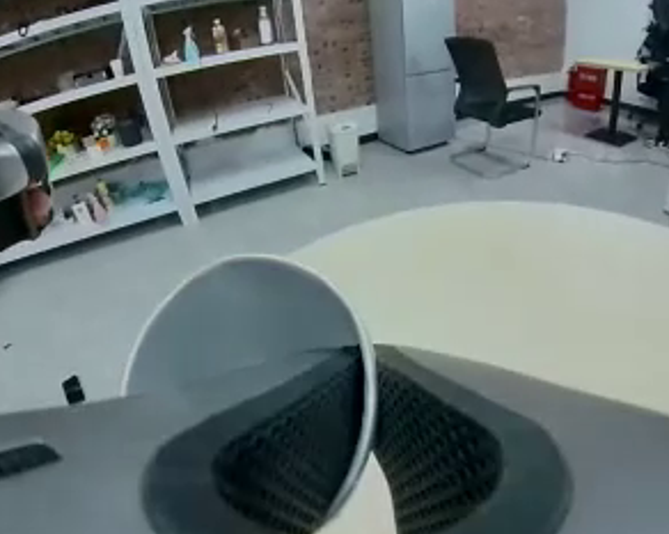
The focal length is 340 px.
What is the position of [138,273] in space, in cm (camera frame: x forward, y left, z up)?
(195.6, 114.7, -7.8)

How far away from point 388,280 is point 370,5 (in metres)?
2.92

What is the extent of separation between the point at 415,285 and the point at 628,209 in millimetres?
2174

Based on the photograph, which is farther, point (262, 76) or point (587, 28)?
point (587, 28)

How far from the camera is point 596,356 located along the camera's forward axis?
0.39 m

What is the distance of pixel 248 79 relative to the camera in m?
2.48

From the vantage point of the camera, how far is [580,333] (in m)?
0.42

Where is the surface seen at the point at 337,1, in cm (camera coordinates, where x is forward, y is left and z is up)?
(236.8, 0.6, 222.3)

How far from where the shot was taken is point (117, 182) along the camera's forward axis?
7.946 feet

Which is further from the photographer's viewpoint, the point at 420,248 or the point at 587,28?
the point at 587,28

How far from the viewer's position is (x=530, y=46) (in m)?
3.36

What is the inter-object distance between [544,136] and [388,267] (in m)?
3.21

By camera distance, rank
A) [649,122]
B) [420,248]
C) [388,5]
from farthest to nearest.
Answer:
[649,122] → [388,5] → [420,248]

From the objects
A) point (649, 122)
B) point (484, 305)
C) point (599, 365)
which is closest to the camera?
point (599, 365)

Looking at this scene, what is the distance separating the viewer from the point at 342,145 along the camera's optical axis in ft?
8.23

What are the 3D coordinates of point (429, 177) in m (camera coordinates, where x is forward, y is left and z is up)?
(2.453, -0.709, 0.647)

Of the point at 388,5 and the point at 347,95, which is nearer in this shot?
the point at 388,5

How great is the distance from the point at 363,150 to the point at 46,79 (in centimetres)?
266.0

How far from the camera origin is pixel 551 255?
0.52 m

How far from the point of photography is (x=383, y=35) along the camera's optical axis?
95.02 inches

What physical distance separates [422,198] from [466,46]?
1.10 m

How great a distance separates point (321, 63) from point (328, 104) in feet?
1.26

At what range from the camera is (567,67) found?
146.41 inches
